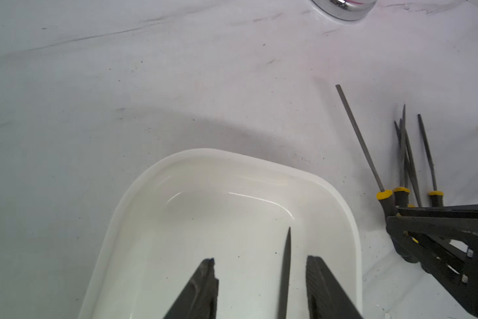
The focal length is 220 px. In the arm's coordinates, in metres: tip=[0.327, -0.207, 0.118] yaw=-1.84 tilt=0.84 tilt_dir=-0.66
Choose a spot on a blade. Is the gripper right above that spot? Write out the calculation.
Blade: at (283, 291)
Where the gripper would land: (208, 240)
Gap right in the picture ≈ 0.070 m
Gap up in the picture ≈ -0.043 m
Picture right, in the arm's axes = (cos(yaw), sin(yaw)) = (cos(-1.84), sin(-1.84)) = (-0.266, -0.964)
Picture up, in the arm's axes = (-sin(yaw), cos(yaw)) = (0.964, -0.266)
Move = gap right × picture right + gap up × picture up = 0.070 × (-0.266, -0.964) + (-0.043) × (0.964, -0.266) = (-0.060, -0.056) m
New position = tip + move = (0.327, -0.207) + (-0.060, -0.056) = (0.267, -0.263) m
Distance to move = √((-0.060)² + (-0.056)²) = 0.082 m
Lined up (within 0.02 m)? 0.082 ≥ 0.02, so no
